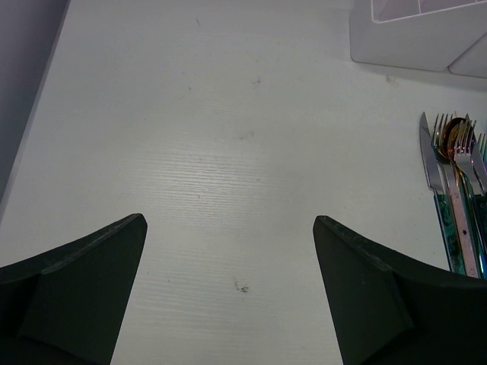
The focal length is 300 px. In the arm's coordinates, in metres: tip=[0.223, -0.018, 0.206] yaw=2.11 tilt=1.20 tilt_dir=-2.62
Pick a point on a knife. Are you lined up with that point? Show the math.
Knife: at (434, 178)
Going straight down, the gripper lands at: (224, 256)
Offset right in the image ≈ 0.265 m
Offset up in the image ≈ 0.100 m
Image right, in the arm's axes = (cos(yaw), sin(yaw)) = (cos(2.11), sin(2.11)) = (-0.513, 0.858)
Image up, in the arm's axes = (-sin(yaw), cos(yaw)) = (-0.858, -0.513)
Move = offset right × image right + offset up × image up = 0.265 × (-0.513, 0.858) + 0.100 × (-0.858, -0.513) = (-0.222, 0.176) m
New position = tip + move = (0.223, -0.018) + (-0.222, 0.176) = (0.001, 0.158) m
Length of the move = √((-0.222)² + 0.176²) = 0.283 m
Lined up (within 0.02 m)? 0.283 ≥ 0.02, so no
